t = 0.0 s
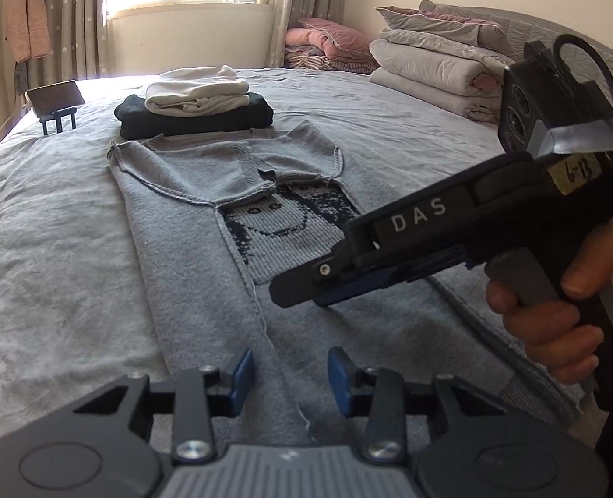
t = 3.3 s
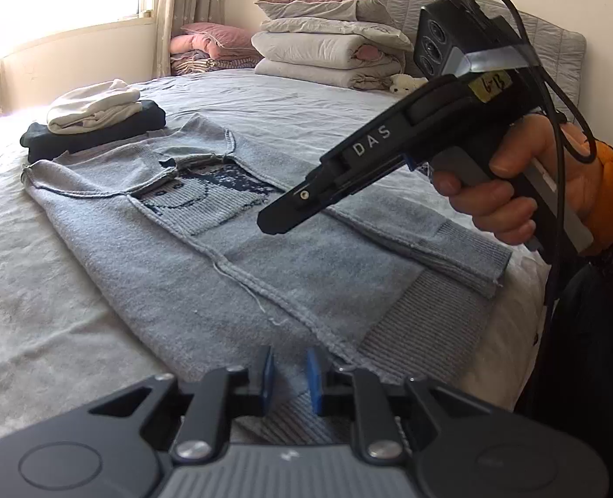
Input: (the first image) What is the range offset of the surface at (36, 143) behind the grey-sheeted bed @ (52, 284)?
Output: 258mm, approximately.
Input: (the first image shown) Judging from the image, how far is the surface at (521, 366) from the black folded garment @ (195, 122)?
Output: About 542mm, straight-line.
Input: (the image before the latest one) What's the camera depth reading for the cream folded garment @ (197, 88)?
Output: Somewhere near 478mm.
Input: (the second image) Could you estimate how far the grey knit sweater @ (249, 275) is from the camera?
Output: Roughly 212mm from the viewpoint.
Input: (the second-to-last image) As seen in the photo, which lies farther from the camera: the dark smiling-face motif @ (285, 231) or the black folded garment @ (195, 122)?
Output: The black folded garment, I'd say.
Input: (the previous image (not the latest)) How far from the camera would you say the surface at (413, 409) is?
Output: That's 89mm.
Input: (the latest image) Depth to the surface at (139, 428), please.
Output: 58mm from the camera.
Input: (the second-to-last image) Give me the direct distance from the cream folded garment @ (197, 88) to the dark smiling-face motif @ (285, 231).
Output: About 356mm.
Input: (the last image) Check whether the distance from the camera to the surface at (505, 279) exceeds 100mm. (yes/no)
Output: Yes
